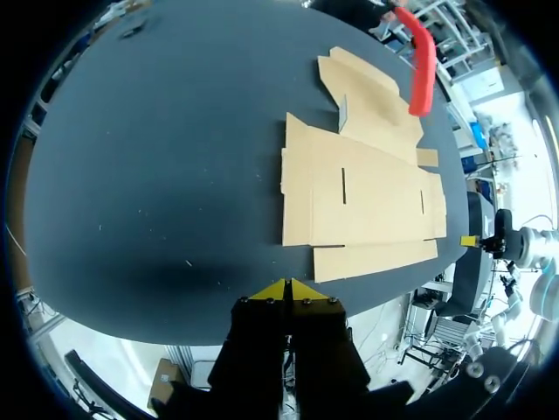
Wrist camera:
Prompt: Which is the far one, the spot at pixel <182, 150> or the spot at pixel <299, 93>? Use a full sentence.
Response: Of the spot at pixel <182, 150> and the spot at pixel <299, 93>, the one farther from the camera is the spot at pixel <299, 93>.

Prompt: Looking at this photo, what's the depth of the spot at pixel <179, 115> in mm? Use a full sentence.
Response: The estimated depth of the spot at pixel <179, 115> from the camera is 147 millimeters.

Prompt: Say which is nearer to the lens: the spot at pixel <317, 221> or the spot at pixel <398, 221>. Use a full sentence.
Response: When the spot at pixel <317, 221> and the spot at pixel <398, 221> are compared by distance to the camera, the closer is the spot at pixel <317, 221>.

